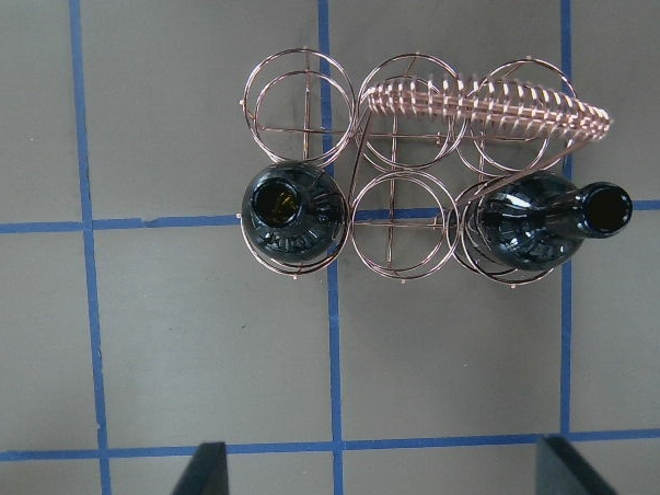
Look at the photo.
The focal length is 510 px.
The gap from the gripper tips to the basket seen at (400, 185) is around 37 cm.
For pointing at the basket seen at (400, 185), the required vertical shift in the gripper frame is up.
